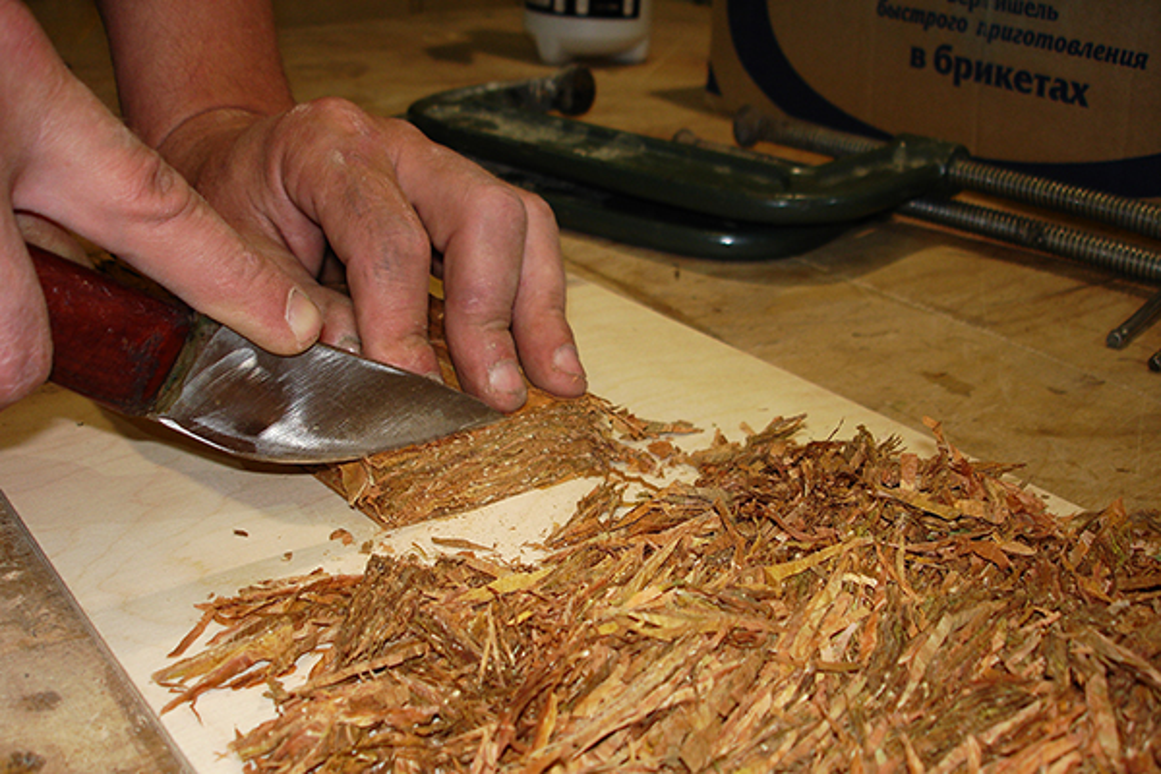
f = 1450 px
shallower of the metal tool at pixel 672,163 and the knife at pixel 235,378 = The knife
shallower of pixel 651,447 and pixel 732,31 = Pixel 651,447
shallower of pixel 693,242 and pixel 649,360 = Pixel 649,360
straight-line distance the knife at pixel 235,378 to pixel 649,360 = 16.5 cm
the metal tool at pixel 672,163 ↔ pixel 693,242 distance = 3.5 cm
